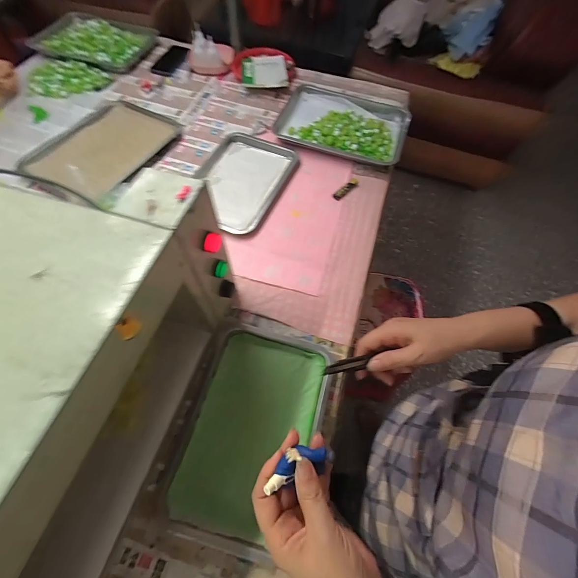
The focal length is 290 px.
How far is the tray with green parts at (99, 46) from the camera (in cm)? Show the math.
Opposite edges: (40, 31), (147, 55)
True size ~ 36.7 cm
Size in the image = sqrt((147 - 40)**2 + (55 - 31)**2) = 110 px
Depth = focal length * true size / size in the image = 290 * 36.7 / 110 = 96.8 cm
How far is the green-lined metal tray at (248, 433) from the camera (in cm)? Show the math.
Opposite edges: (294, 338), (217, 547)
True size ~ 36.8 cm
Size in the image = sqrt((294 - 217)**2 + (547 - 338)**2) = 223 px
Depth = focal length * true size / size in the image = 290 * 36.8 / 223 = 47.9 cm
